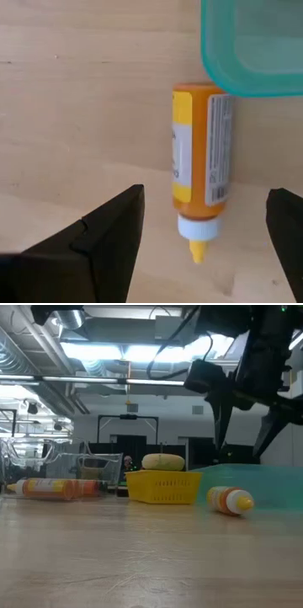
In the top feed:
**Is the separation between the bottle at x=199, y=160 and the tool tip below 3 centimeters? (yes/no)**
No.

